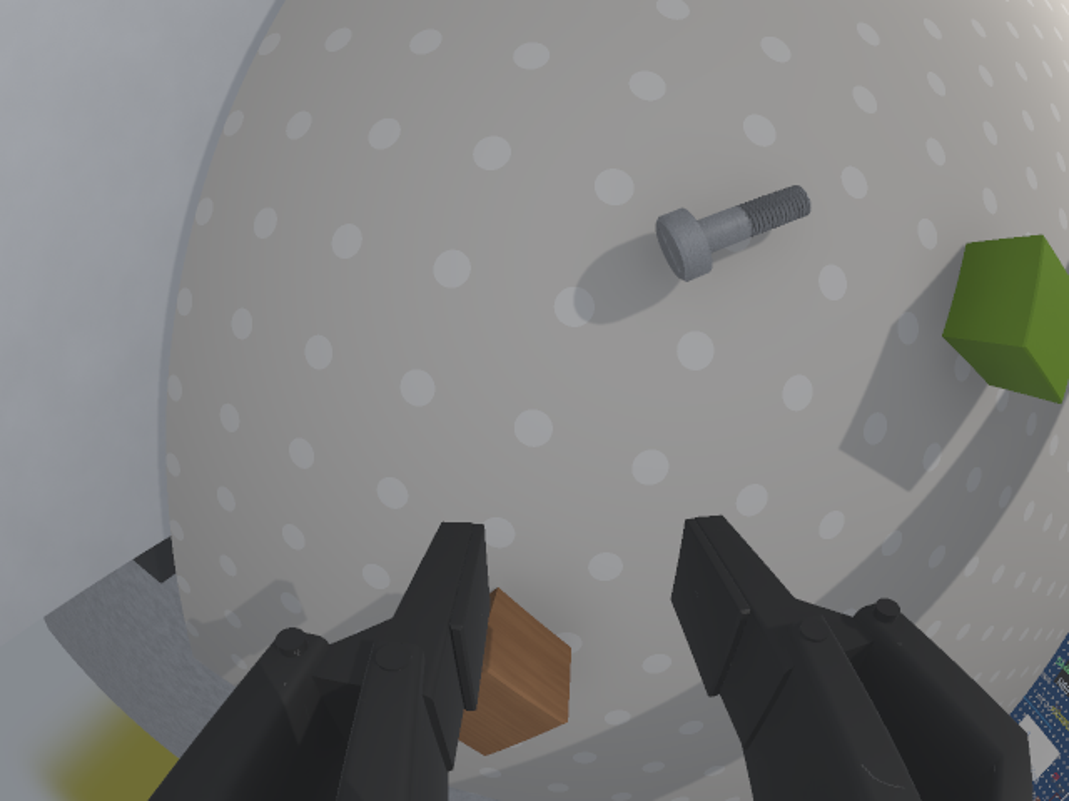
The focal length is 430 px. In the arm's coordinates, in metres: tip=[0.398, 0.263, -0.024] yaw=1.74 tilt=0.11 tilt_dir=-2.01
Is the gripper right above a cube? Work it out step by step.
Cube: at (516, 680)
Going straight down, the gripper lands at: (582, 462)
Offset right in the image ≈ -0.020 m
Offset up in the image ≈ -0.070 m
Image right, in the arm's axes = (cos(yaw), sin(yaw)) = (cos(1.74), sin(1.74)) = (-0.168, 0.986)
Image up, in the arm's axes = (-sin(yaw), cos(yaw)) = (-0.986, -0.168)
Move = offset right × image right + offset up × image up = -0.020 × (-0.168, 0.986) + (-0.070) × (-0.986, -0.168) = (0.072, -0.008) m
Goal = tip + move = (0.398, 0.263) + (0.072, -0.008) = (0.470, 0.255) m
Length of the move = √(0.072² + (-0.008)²) = 0.072 m
Lined up (within 0.02 m)? 0.072 ≥ 0.02, so no
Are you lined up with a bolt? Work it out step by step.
Bolt: at (724, 229)
Going straight down, the gripper lands at: (582, 462)
Offset right in the image ≈ 0.043 m
Offset up in the image ≈ 0.081 m
Image right, in the arm's axes = (cos(yaw), sin(yaw)) = (cos(1.74), sin(1.74)) = (-0.168, 0.986)
Image up, in the arm's axes = (-sin(yaw), cos(yaw)) = (-0.986, -0.168)
Move = offset right × image right + offset up × image up = 0.043 × (-0.168, 0.986) + 0.081 × (-0.986, -0.168) = (-0.087, 0.029) m
Goal = tip + move = (0.398, 0.263) + (-0.087, 0.029) = (0.311, 0.292) m
Length of the move = √((-0.087)² + 0.029²) = 0.092 m
Lined up (within 0.02 m)? 0.092 ≥ 0.02, so no
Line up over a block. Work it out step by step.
Block: at (996, 316)
Going straight down, the gripper lands at: (582, 462)
Offset right in the image ≈ 0.166 m
Offset up in the image ≈ 0.065 m
Image right, in the arm's axes = (cos(yaw), sin(yaw)) = (cos(1.74), sin(1.74)) = (-0.168, 0.986)
Image up, in the arm's axes = (-sin(yaw), cos(yaw)) = (-0.986, -0.168)
Move = offset right × image right + offset up × image up = 0.166 × (-0.168, 0.986) + 0.065 × (-0.986, -0.168) = (-0.092, 0.153) m
Goal = tip + move = (0.398, 0.263) + (-0.092, 0.153) = (0.306, 0.416) m
Length of the move = √((-0.092)² + 0.153²) = 0.179 m
Already lined up (within 0.02 m)? 0.179 ≥ 0.02, so no
